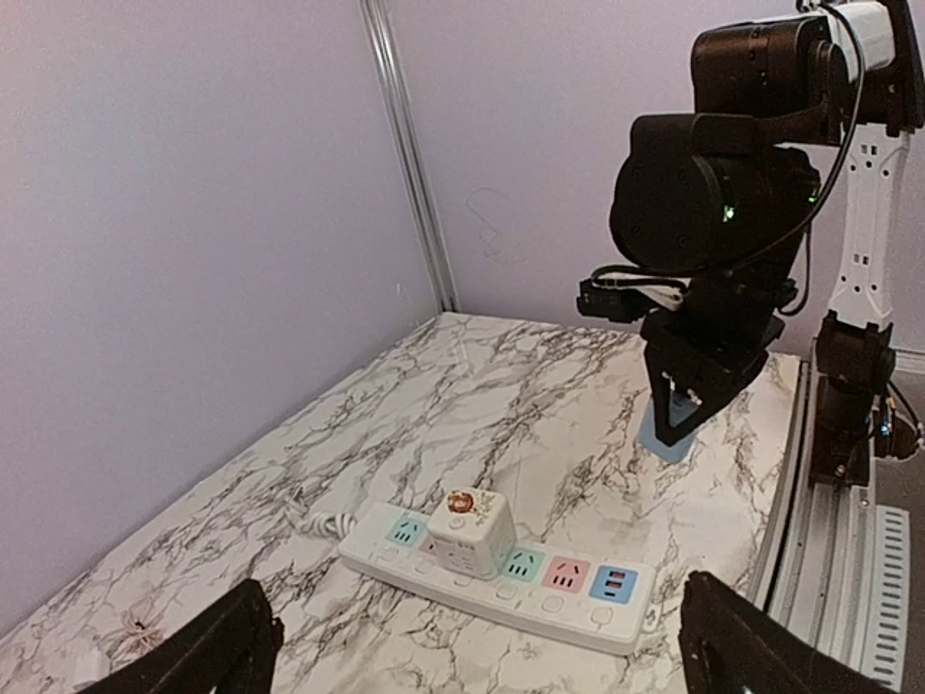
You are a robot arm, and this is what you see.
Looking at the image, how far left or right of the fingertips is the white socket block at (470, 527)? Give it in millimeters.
Left by 3 millimeters
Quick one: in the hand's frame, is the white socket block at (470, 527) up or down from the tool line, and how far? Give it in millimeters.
Down by 193 millimeters
